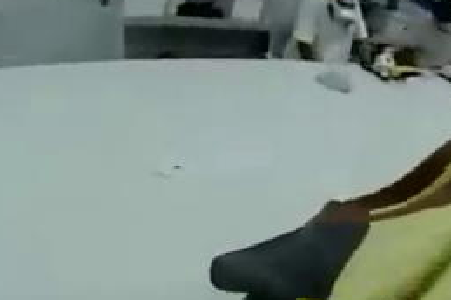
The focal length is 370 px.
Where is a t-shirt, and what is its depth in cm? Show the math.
Pixel: (328, 20)
Endpoints: (296, 18), (363, 37)
Size in the image = sqrt((363 - 296)**2 + (37 - 18)**2) = 70 px
Real size ~ 36.1 cm
Depth = focal length * real size / size in the image = 370 * 36.1 / 70 = 190.8 cm
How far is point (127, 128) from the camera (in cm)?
63.6
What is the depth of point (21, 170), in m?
0.452
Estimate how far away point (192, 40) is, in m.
2.702
